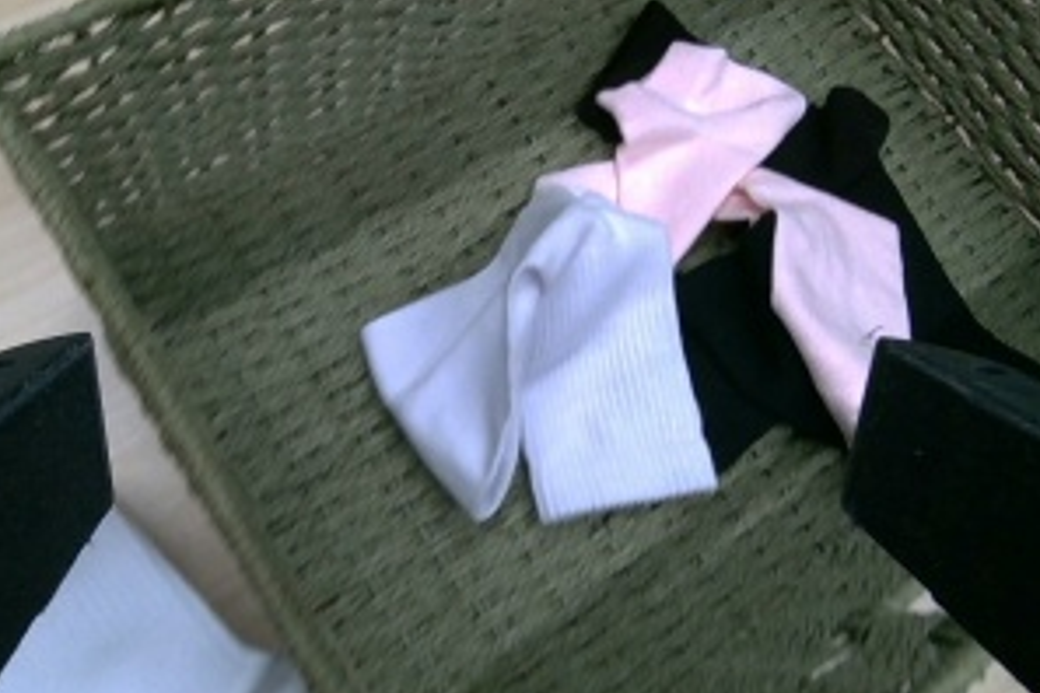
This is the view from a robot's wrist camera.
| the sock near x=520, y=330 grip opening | 119mm |
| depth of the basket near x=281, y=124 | 290mm |
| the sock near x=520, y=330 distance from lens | 251mm |
